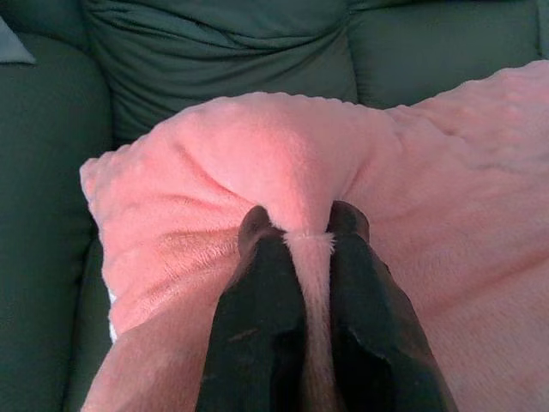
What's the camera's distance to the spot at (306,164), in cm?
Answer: ~8.7 centimeters
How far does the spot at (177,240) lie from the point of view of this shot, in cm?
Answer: ~11.5 centimeters
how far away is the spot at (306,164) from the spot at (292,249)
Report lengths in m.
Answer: ~0.026 meters
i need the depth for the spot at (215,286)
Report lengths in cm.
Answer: ~9.8 centimeters
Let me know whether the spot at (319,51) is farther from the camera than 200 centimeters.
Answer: nope
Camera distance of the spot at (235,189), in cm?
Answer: ~10.5 centimeters
